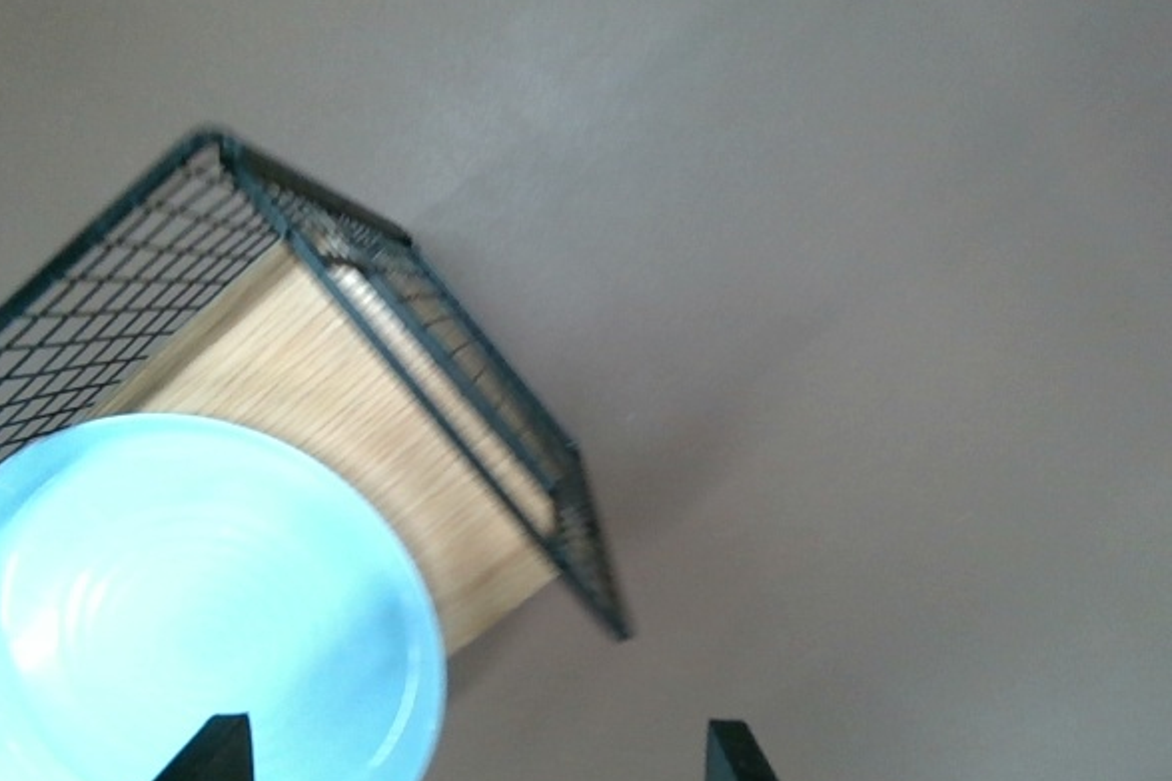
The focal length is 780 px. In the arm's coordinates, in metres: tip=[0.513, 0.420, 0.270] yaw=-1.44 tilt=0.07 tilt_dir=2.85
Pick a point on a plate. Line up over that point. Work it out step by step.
Plate: pixel (148, 574)
Spot straight below the gripper: (515, 561)
Gap right in the picture ≈ -0.131 m
Gap up in the picture ≈ -0.001 m
Picture right, in the arm's axes = (cos(yaw), sin(yaw)) = (cos(-1.44), sin(-1.44)) = (0.130, -0.991)
Picture up, in the arm's axes = (-sin(yaw), cos(yaw)) = (0.991, 0.130)
Move = gap right × picture right + gap up × picture up = -0.131 × (0.130, -0.991) + (-0.001) × (0.991, 0.130) = (-0.018, 0.130) m
New position = tip + move = (0.513, 0.420) + (-0.018, 0.130) = (0.495, 0.550) m
Length of the move = √((-0.018)² + 0.130²) = 0.131 m
Lined up before moving (within 0.02 m)? 0.131 ≥ 0.02, so no
